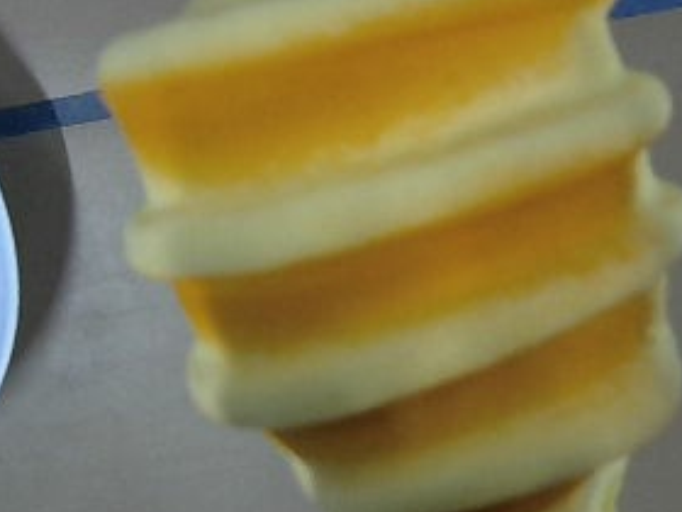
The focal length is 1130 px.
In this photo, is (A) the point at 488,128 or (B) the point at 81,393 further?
(B) the point at 81,393

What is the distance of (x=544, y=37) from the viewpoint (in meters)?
0.118

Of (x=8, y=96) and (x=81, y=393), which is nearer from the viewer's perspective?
(x=8, y=96)

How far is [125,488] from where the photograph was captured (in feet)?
1.412

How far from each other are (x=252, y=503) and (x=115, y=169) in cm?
13.4

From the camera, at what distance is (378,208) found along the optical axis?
114mm

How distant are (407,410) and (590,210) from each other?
2.9cm

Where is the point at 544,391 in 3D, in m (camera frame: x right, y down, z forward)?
(0.022, 0.014, 0.124)

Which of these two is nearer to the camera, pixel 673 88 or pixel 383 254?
pixel 383 254

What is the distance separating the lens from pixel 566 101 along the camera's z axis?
0.120 metres

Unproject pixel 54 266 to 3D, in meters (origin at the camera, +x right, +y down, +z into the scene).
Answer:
(-0.099, 0.003, 0.401)

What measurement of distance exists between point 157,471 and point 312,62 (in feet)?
1.097

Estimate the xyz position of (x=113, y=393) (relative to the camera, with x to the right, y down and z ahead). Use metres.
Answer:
(-0.081, 0.049, 0.417)

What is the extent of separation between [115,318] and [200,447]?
0.057 meters

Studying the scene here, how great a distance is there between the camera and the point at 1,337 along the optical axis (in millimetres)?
381

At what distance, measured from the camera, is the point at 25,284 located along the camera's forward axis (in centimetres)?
40.4

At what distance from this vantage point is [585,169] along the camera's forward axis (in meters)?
0.119

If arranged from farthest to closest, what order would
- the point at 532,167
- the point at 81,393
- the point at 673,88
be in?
the point at 81,393
the point at 673,88
the point at 532,167

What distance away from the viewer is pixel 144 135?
121mm

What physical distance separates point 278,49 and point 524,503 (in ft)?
0.191

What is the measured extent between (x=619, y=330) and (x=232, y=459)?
313 mm

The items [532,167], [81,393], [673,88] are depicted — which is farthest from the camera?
[81,393]

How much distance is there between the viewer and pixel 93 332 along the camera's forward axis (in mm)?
409
